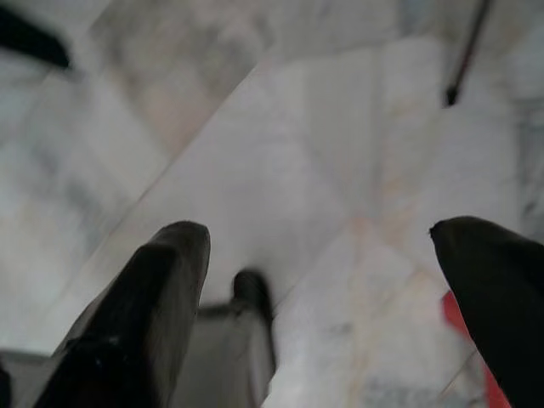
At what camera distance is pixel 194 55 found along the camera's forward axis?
2.211 ft

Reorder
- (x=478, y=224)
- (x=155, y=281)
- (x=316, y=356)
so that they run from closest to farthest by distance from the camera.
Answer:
(x=155, y=281) < (x=478, y=224) < (x=316, y=356)

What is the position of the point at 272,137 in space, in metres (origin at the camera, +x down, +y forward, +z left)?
(-0.123, 0.655, 0.002)

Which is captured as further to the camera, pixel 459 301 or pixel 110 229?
pixel 110 229

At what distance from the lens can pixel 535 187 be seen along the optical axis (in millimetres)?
634

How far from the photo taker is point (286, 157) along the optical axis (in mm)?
652

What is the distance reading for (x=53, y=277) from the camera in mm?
667

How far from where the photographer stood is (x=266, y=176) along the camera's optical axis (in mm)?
652

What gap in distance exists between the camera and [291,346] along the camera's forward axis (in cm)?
63.3

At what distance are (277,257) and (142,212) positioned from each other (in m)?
0.274

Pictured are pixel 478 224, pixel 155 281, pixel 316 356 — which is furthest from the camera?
pixel 316 356

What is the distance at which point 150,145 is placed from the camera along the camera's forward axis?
2.190ft

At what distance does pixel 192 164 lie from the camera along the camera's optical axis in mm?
660

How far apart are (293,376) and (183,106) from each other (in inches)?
21.80

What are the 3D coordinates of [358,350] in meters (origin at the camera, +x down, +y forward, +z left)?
(0.273, 0.627, -0.156)

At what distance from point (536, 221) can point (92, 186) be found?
2.769 ft

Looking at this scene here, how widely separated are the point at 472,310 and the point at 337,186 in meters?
0.566

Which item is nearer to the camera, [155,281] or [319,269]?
[155,281]

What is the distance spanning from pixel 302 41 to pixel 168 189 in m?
0.388

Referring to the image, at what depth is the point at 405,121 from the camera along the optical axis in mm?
646

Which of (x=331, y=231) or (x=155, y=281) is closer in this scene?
(x=155, y=281)

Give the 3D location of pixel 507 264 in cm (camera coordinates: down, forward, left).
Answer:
(1.3, 7.1, -4.9)

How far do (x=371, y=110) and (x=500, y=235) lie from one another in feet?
2.007
